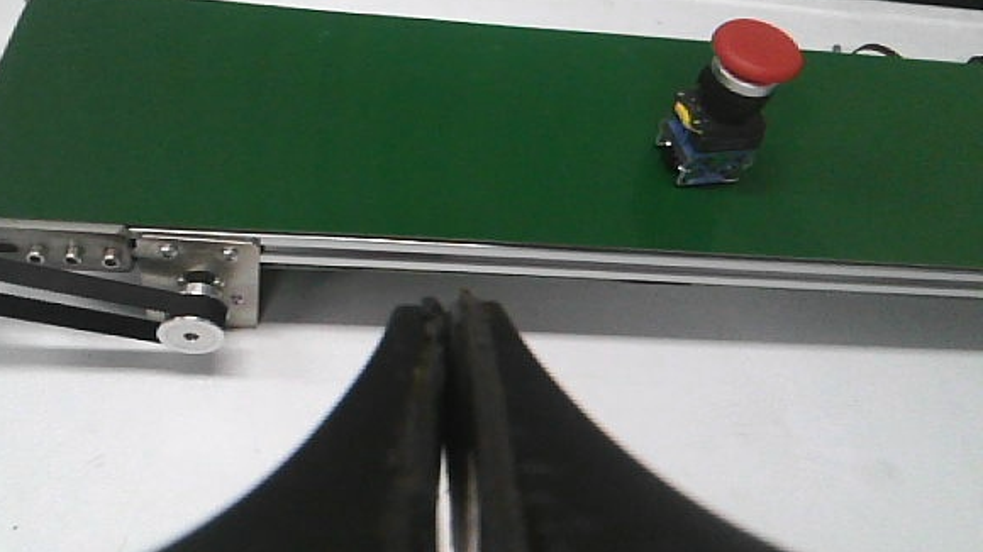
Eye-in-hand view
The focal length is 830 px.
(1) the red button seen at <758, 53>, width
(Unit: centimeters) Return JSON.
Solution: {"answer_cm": 3.6}
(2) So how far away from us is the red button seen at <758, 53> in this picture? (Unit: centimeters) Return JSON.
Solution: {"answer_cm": 35.0}
